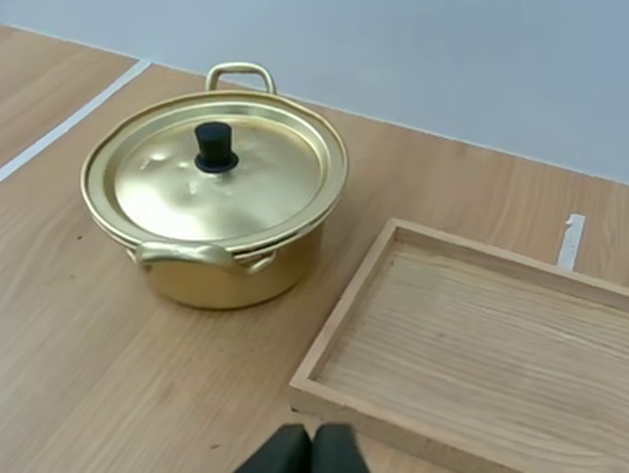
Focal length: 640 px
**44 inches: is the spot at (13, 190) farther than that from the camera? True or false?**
false

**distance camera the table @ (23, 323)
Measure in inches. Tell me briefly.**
It's roughly 16.2 inches from the lens.

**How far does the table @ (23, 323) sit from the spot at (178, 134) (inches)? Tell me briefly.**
Roughly 6.0 inches.

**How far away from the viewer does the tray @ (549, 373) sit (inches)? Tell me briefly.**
I'd say 14.6 inches.

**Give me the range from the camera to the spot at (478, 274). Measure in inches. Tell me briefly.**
16.8 inches.

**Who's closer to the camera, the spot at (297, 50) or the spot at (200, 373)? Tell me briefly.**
I'd say the spot at (200, 373).

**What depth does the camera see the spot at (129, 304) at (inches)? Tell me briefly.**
About 16.6 inches from the camera.

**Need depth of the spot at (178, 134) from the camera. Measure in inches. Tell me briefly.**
16.9 inches.

